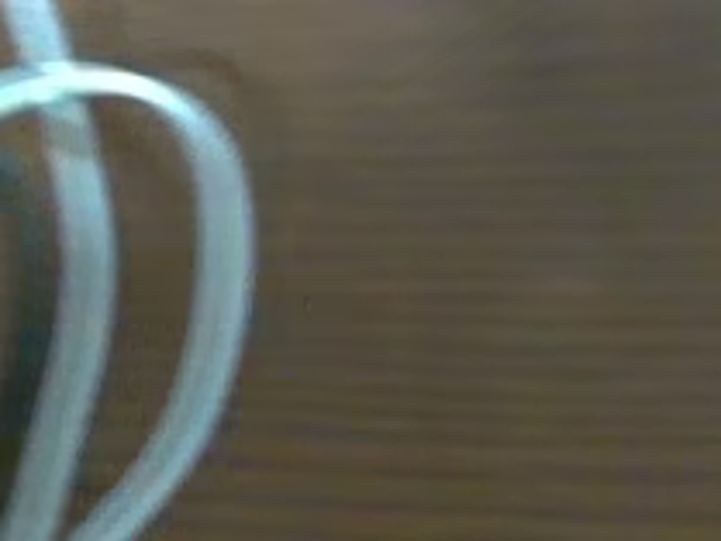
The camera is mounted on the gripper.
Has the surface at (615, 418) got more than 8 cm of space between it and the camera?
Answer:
Yes.
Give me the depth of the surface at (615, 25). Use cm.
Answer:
Roughly 20.1 cm from the viewpoint.
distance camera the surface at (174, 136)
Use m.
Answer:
I'd estimate 0.196 m.
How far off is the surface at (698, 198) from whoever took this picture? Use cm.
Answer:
Somewhere near 18.9 cm.
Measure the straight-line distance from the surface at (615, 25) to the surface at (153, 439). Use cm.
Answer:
Somewhere around 10.2 cm.
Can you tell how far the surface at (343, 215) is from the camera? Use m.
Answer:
Approximately 0.190 m.
